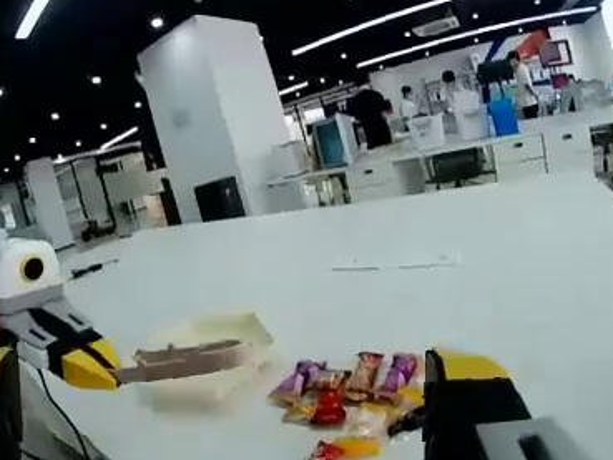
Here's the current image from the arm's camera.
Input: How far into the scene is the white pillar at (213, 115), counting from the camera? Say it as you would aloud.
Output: three hundred fifteen centimetres
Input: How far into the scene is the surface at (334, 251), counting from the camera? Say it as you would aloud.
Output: eighty-seven centimetres
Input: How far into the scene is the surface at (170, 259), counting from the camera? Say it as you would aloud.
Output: one hundred sixteen centimetres
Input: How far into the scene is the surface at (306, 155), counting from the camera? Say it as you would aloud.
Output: three hundred ten centimetres
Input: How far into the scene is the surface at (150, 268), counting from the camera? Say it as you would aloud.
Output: one hundred ten centimetres
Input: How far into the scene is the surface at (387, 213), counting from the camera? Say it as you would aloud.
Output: one hundred eight centimetres
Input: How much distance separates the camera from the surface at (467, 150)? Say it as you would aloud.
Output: three hundred thirteen centimetres
